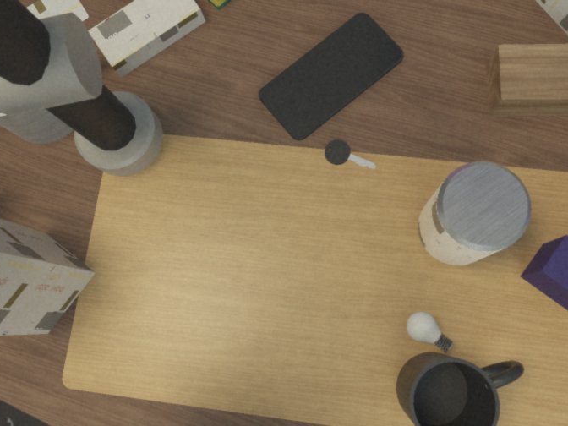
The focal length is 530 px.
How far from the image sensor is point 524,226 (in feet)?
1.360

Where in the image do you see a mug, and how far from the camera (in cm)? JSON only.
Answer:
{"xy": [452, 390], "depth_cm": 49.3}

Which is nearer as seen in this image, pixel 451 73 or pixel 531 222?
pixel 531 222

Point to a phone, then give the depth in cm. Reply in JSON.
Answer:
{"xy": [330, 76], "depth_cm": 56.4}

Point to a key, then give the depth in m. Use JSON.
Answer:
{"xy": [343, 155], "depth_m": 0.550}

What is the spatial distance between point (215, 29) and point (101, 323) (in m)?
0.337

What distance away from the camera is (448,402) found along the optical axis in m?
0.491

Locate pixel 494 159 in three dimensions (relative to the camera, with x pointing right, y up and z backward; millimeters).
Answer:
(214, 55, -538)

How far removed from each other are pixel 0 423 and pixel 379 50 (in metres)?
0.471

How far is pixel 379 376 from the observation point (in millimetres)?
505

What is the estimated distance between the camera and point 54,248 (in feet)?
1.726

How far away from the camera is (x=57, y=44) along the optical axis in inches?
14.97

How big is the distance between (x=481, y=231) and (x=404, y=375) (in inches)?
5.81

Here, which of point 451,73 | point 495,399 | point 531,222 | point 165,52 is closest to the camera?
point 495,399

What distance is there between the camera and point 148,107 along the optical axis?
0.550 metres

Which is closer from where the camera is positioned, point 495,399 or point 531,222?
point 495,399

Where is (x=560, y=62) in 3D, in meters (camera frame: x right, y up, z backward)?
(0.266, 0.144, -0.506)

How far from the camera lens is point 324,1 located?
0.592m

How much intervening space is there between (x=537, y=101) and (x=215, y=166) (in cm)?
32.5

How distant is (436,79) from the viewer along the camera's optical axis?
22.08 inches

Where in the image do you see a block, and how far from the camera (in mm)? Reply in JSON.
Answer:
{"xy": [557, 79], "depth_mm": 503}
